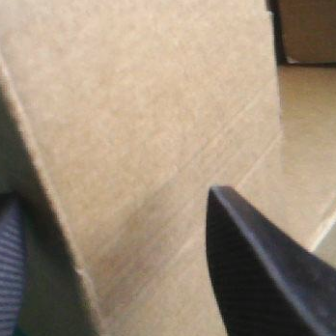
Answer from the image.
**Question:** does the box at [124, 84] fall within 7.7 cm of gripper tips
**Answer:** Yes

